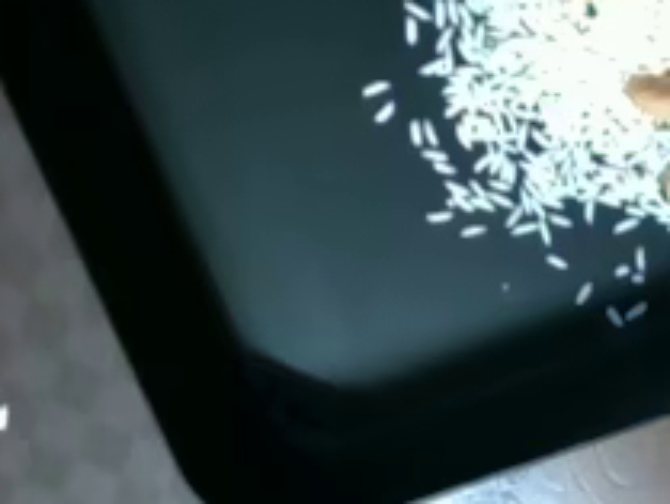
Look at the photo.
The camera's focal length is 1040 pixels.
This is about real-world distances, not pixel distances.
1. How far is point 258,329 from point 552,393?
77 mm
2. Please tell me the depth of point 552,393 as seen from the camera.
253 mm
3. Checking: how far is point 258,329 from my camera right now?
272 mm
